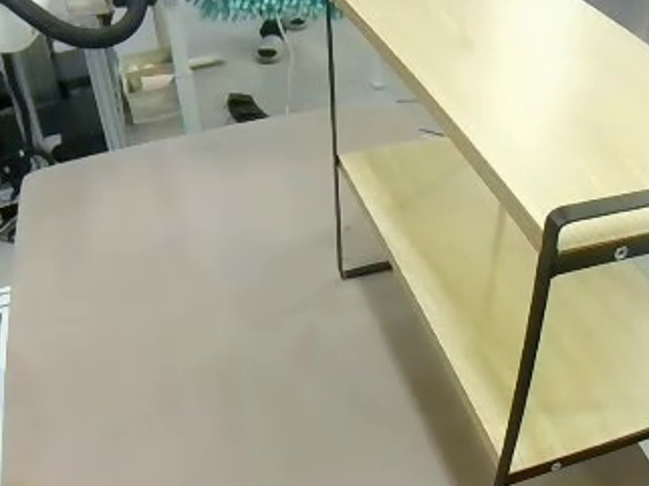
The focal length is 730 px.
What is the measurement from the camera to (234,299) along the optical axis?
2.657ft

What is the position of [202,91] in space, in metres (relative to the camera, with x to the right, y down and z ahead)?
(-0.495, -0.622, 2.902)

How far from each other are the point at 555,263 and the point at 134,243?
26.56 inches

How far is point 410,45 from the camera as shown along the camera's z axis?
0.506 m

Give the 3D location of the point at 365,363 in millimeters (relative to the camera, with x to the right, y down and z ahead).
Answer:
(42, 122, 724)

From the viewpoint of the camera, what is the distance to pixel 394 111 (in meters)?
1.120

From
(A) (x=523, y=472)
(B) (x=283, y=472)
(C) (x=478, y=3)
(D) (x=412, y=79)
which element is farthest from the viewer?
(B) (x=283, y=472)

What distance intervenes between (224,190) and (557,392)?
0.602 meters

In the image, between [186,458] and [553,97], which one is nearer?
[553,97]

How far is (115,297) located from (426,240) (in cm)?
39.7

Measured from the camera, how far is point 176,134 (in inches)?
115.33

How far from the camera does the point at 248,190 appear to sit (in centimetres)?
97.3

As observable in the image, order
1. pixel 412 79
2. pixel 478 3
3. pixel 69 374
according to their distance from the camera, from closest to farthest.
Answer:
1. pixel 412 79
2. pixel 478 3
3. pixel 69 374

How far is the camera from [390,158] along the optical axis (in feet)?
2.367

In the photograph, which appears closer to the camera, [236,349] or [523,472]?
[523,472]

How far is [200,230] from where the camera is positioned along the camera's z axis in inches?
35.93

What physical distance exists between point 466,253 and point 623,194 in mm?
271

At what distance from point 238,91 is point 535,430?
257.5 centimetres

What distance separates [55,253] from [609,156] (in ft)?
2.382

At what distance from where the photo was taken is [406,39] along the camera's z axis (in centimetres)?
51.4

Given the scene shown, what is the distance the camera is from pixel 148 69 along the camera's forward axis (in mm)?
3150

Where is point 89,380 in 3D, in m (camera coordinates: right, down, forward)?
(-0.248, 0.140, 0.728)

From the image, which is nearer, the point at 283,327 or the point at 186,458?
the point at 186,458
